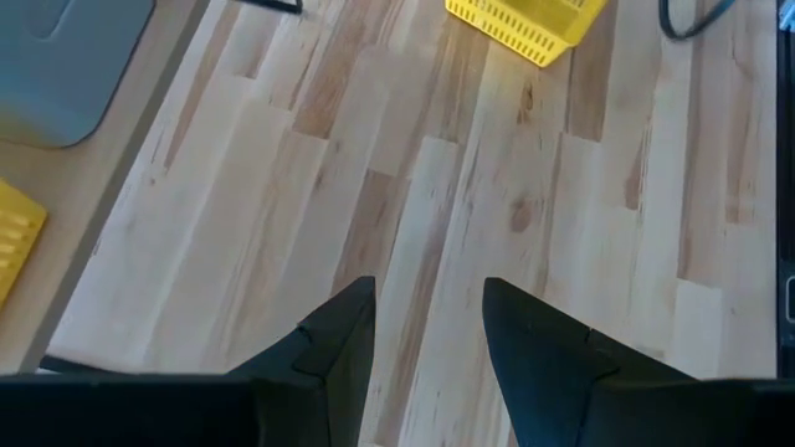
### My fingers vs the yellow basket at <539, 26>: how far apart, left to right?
right 12.2 cm

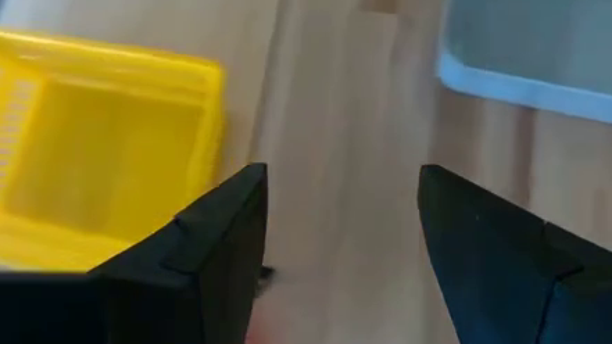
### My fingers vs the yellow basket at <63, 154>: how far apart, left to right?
left 16.3 cm

